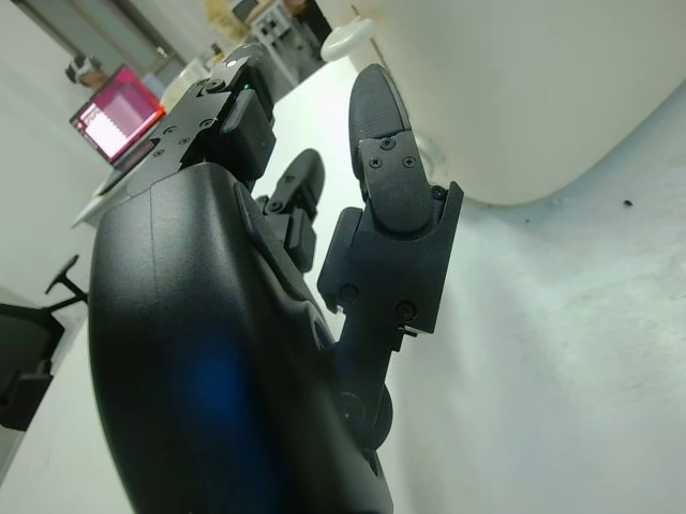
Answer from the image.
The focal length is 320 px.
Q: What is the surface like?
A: It is a white surface with a few small dark specks on it.
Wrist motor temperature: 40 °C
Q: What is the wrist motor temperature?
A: The wrist motor temperature is 40 °C.
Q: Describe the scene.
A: A black robotic hand with jointed fingers is held over a white surface, beside a large smooth off-white object. The view is tilted, and in the blurry background there is a lit screen with pink and white on it, along with other indistinct items.
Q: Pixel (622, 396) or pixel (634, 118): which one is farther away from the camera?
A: pixel (634, 118)
